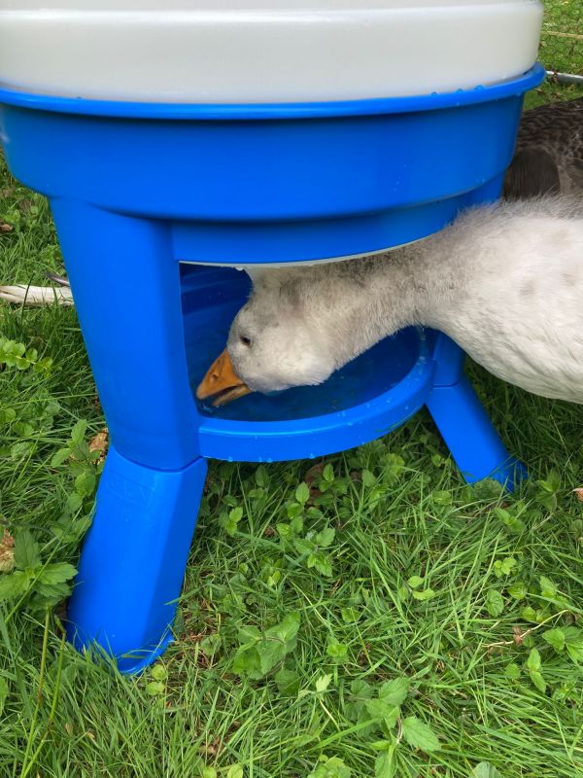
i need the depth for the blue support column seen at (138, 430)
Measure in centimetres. approx. 69.0 centimetres
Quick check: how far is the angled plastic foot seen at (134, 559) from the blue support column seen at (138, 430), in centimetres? approx. 9.1 centimetres
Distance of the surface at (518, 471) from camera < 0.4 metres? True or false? false
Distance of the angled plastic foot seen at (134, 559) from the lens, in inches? approx. 27.6 inches
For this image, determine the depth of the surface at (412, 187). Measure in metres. approx. 0.597 metres
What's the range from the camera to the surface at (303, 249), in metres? approx. 0.611 metres
